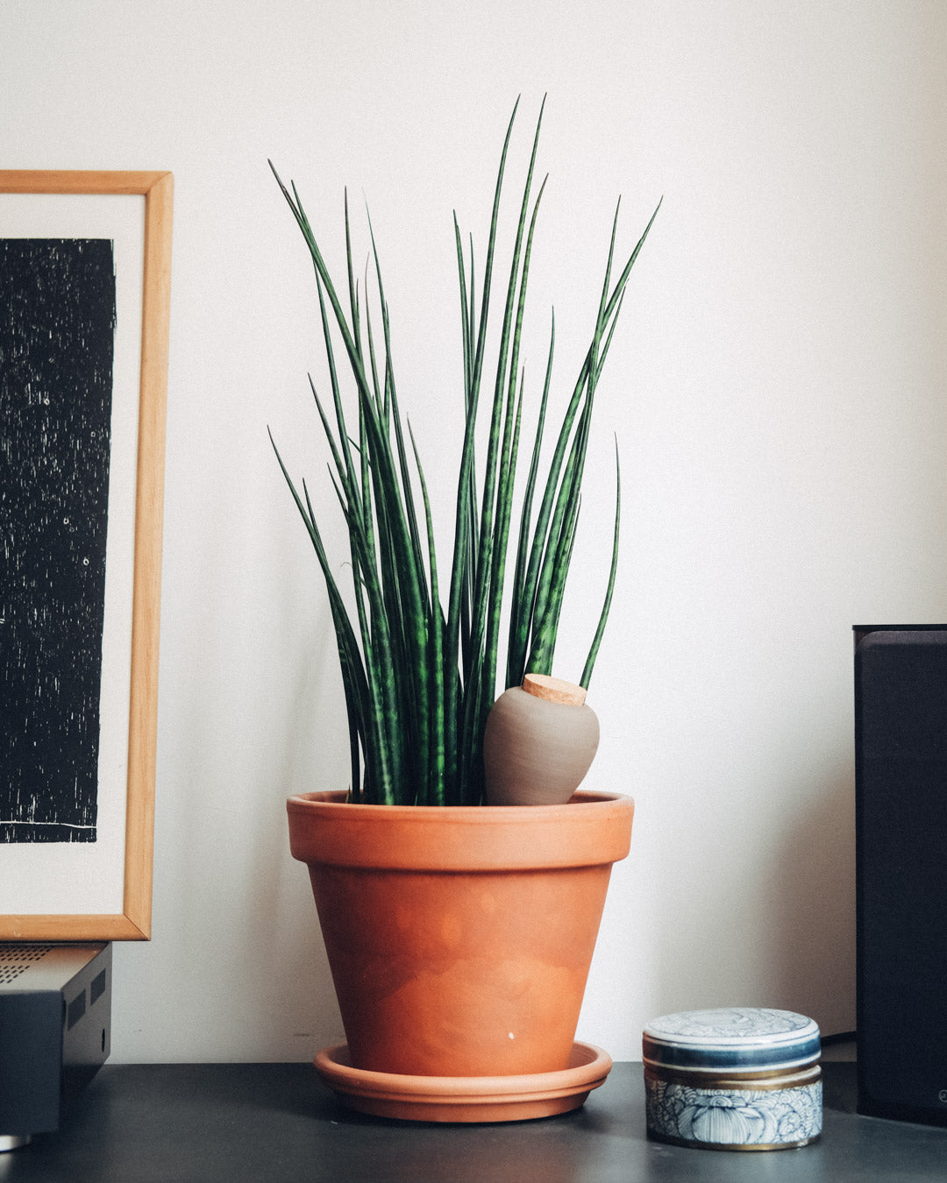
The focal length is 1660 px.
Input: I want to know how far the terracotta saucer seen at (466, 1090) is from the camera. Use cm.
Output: 99.2 centimeters
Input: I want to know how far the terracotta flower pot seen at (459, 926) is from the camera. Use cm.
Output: 99.4 centimeters
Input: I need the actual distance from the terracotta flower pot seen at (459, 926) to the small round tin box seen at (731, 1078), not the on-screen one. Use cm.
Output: 18.1 centimeters
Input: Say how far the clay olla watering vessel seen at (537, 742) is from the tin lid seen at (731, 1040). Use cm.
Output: 20.8 centimeters
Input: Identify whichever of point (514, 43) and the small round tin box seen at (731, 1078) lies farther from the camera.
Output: point (514, 43)
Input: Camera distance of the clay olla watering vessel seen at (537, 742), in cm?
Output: 101.3 centimeters
